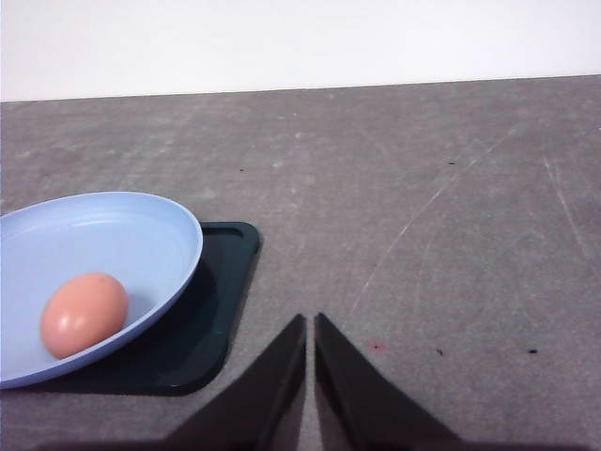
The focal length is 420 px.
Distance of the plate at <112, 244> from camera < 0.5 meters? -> Yes.
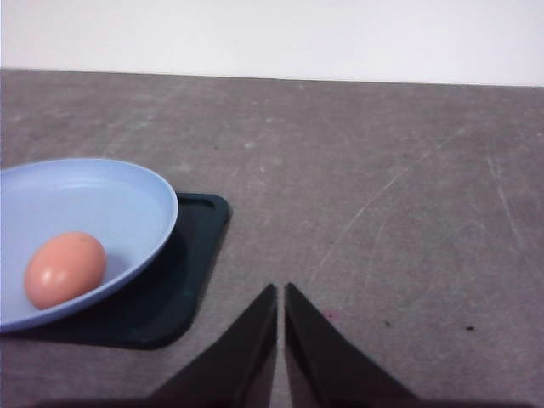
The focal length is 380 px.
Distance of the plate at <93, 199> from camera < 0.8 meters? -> Yes.
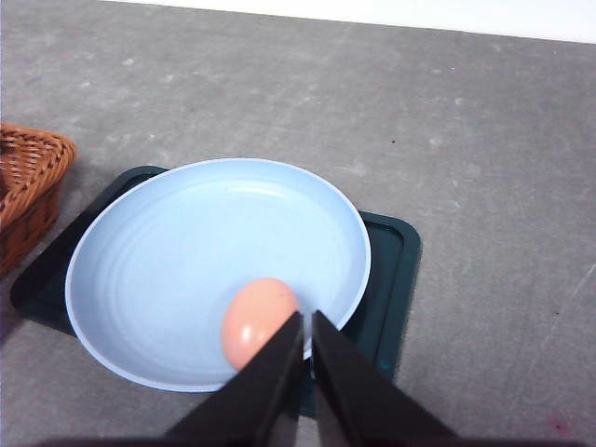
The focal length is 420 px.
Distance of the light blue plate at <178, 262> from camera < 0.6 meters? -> Yes.
